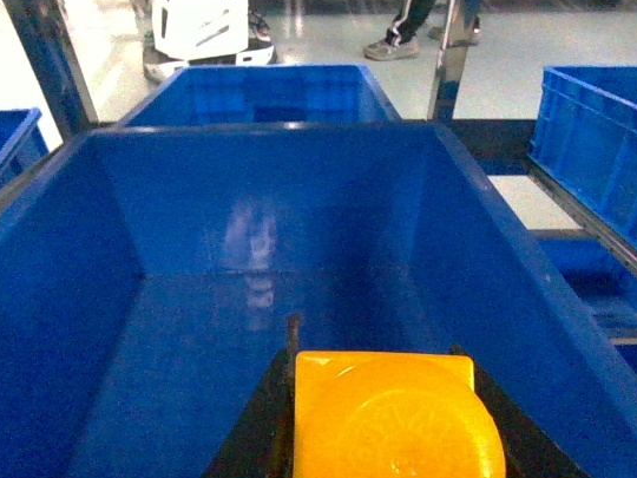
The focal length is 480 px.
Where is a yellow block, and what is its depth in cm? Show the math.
Location: (391, 444)
Edges: (294, 442), (501, 442)
Size in pixels = 501 - 294 = 207 px
Physical size ≈ 2.8 cm
Distance from the camera = focal length × physical size / size in pixels = 480 × 2.8 / 207 = 6.5 cm
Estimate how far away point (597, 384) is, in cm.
21.0
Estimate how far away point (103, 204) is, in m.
0.46
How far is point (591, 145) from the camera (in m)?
0.72
